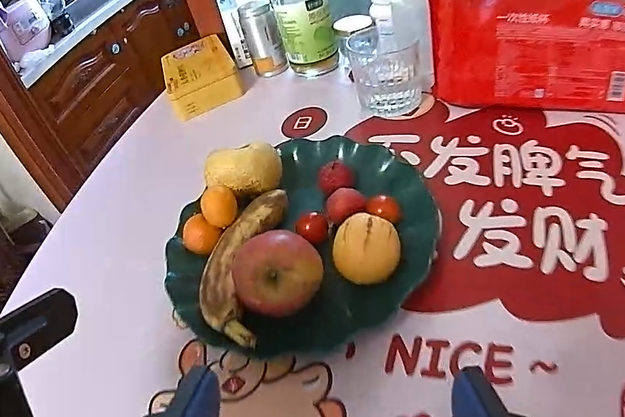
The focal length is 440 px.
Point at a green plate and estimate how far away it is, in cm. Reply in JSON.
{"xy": [343, 309], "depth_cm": 33.7}
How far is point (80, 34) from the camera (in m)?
1.153
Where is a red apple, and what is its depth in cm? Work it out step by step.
Location: (275, 270)
Opposite edges: (241, 302), (310, 244)
Size in the image = √((310 - 241)² + (302 - 244)²) = 90 px
Actual size ≈ 6.6 cm
Distance from the camera = focal length × actual size / size in the image = 440 × 6.6 / 90 = 32.3 cm
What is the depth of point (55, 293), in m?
0.139
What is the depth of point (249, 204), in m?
0.390
